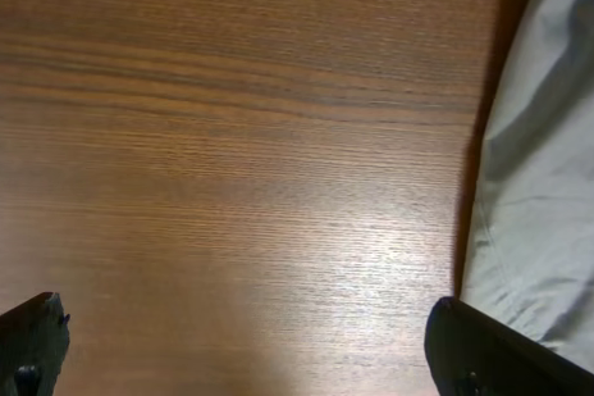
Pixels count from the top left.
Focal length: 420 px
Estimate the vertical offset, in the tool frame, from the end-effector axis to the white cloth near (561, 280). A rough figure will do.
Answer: down: 5 inches
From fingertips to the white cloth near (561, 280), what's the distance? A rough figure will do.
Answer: 12 inches
